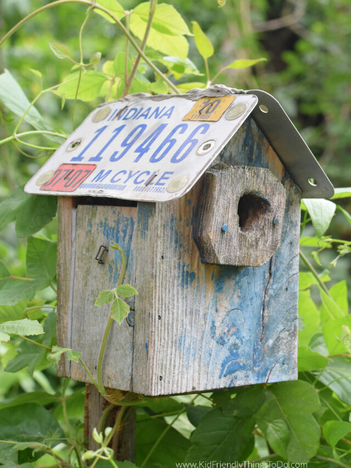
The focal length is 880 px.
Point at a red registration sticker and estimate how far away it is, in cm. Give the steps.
Location: (68, 177)
Endpoints: (40, 190), (96, 165)
Span in the image = √((96 − 40)² + (190 − 165)²) = 61 px
Actual span ≈ 4.5 cm
Depth = focal length × actual span ÷ span in the image = 880 × 4.5 ÷ 61 = 64.9 cm
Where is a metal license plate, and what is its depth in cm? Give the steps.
Location: (143, 147)
Endpoints: (26, 185), (253, 107)
Span in the image = √((253 − 26)² + (185 − 107)²) = 240 px
Actual span ≈ 17.2 cm
Depth = focal length × actual span ÷ span in the image = 880 × 17.2 ÷ 240 = 63.1 cm
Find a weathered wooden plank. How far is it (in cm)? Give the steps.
Location: (213, 298)
Endpoints: (193, 390), (250, 120)
Span in the image = √((250 − 193)² + (390 − 120)²) = 276 px
Actual span ≈ 19.5 cm
Depth = focal length × actual span ÷ span in the image = 880 × 19.5 ÷ 276 = 62.2 cm
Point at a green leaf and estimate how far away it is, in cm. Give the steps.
Location: (294, 418)
Endpoints: (283, 382), (302, 461)
Span in the image = √((302 − 283)² + (461 − 382)²) = 81 px
Actual span ≈ 6.1 cm
Depth = focal length × actual span ÷ span in the image = 880 × 6.1 ÷ 81 = 66.3 cm
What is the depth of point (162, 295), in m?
0.598
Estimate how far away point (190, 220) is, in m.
0.610
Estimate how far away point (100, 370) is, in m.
0.610
